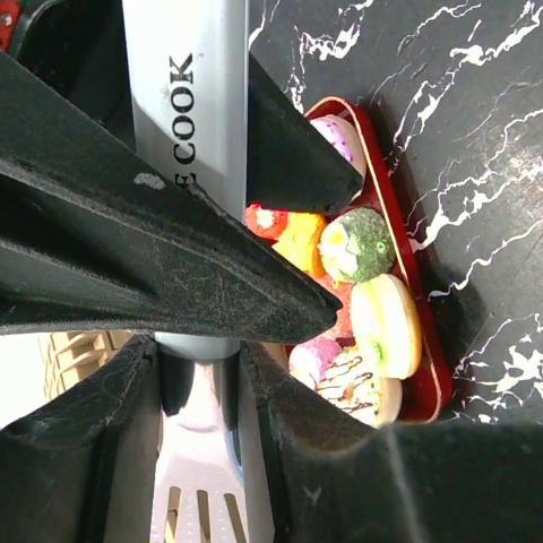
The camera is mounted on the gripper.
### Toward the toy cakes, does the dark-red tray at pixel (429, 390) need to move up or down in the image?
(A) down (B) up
B

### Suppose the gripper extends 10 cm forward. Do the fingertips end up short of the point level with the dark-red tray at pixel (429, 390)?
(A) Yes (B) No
B

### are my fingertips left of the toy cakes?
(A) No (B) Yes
B

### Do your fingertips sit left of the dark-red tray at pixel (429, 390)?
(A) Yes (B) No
A

